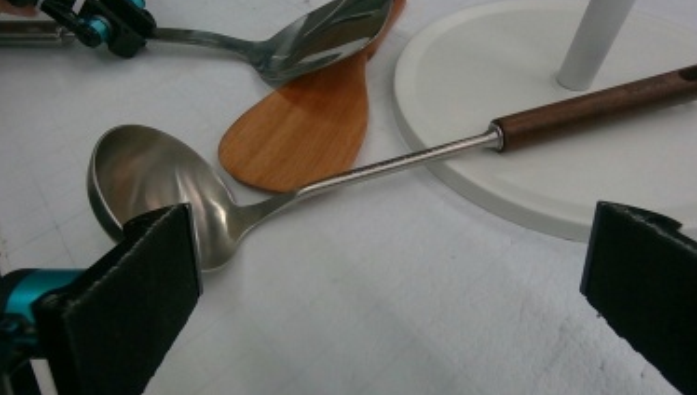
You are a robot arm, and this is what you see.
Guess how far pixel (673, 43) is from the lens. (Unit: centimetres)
26
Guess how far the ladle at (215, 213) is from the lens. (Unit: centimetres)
19
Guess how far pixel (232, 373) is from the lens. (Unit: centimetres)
15
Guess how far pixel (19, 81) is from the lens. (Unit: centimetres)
29
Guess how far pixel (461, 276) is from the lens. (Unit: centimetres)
17
